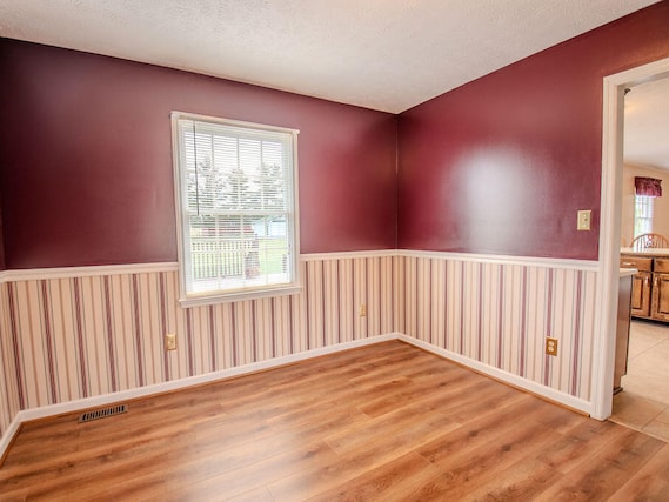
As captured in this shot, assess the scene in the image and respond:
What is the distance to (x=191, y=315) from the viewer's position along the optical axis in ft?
8.28

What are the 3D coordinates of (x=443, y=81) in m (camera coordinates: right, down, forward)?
(0.88, -1.36, 2.79)

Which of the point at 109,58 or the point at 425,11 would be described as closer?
the point at 425,11

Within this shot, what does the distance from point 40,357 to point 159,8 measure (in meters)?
2.19

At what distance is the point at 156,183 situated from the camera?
2366mm

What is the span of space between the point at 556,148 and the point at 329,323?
2208 millimetres

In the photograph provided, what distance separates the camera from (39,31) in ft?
6.19

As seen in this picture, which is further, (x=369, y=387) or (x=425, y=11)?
(x=369, y=387)

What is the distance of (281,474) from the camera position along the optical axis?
1627 millimetres

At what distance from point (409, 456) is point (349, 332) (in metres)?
1.59

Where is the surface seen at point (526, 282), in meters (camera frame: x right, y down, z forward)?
(1.38, 0.23, 2.53)

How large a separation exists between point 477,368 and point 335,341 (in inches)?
48.4

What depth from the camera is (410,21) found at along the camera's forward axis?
1.95 metres

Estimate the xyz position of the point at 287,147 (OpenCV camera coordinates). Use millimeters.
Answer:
(-404, -876, 2873)

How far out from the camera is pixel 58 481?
5.08 feet

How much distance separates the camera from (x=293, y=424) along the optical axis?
2.04 m

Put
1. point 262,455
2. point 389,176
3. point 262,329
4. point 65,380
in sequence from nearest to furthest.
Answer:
1. point 262,455
2. point 65,380
3. point 262,329
4. point 389,176

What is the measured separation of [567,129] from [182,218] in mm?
2657

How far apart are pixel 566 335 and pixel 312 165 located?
2.28 m

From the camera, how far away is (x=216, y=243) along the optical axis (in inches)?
102

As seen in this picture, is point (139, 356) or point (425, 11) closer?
point (425, 11)

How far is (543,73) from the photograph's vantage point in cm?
235

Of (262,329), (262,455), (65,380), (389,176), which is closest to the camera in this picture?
(262,455)
